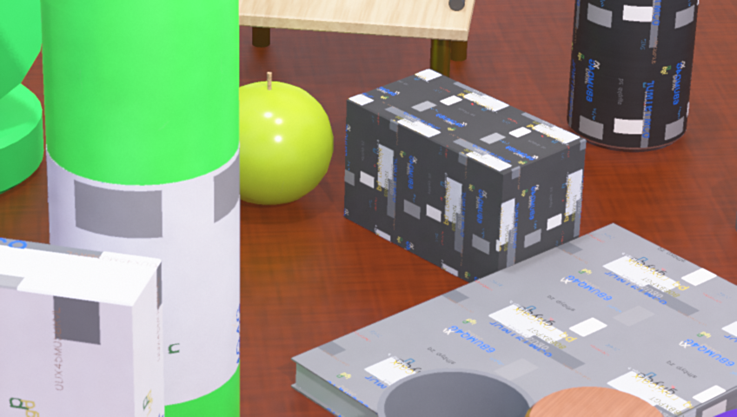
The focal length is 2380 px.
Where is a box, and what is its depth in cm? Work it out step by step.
Pixel: (460, 175)
Endpoints: (346, 129), (578, 234)
Apparent size = √((578 - 346)² + (234 - 129)²) = 255 px
Real size ≈ 14.2 cm
Depth = focal length × real size / apparent size = 2380 × 14.2 / 255 = 132.5 cm
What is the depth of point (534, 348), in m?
1.205
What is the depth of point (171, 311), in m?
1.084
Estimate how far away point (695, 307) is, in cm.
124.6
